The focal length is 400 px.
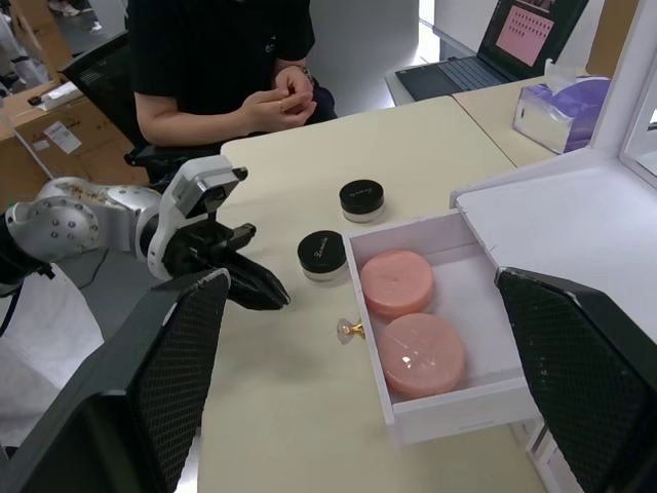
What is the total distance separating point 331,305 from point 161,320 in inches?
13.34

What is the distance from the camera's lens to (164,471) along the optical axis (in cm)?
6.4

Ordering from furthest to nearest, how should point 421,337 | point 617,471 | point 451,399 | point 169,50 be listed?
1. point 169,50
2. point 421,337
3. point 451,399
4. point 617,471

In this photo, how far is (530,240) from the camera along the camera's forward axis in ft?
0.870

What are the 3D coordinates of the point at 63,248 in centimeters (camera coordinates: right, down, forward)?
(-22.7, 0.6, 34.5)

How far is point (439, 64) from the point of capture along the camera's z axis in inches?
46.98

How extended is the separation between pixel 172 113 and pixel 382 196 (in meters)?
0.636

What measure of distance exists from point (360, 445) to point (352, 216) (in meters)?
0.255

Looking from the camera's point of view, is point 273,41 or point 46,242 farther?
point 273,41

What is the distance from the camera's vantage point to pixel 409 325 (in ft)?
0.914

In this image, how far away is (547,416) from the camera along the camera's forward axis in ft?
0.265

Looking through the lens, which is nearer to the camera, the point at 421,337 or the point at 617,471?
the point at 617,471

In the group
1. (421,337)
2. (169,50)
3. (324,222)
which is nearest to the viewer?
(421,337)

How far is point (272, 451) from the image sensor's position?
0.309m

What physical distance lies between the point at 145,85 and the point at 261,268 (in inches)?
27.88

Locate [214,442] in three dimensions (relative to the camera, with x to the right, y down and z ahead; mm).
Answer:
(-91, 161, 320)

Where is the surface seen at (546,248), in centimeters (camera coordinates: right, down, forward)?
(14.1, 0.4, 25.8)

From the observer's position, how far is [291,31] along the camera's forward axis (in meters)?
0.905

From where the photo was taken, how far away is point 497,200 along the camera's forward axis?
0.973ft

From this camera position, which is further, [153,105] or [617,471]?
[153,105]

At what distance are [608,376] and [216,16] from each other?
36.89 inches

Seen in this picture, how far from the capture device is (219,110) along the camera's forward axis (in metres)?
0.944

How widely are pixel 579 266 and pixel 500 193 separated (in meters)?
0.082
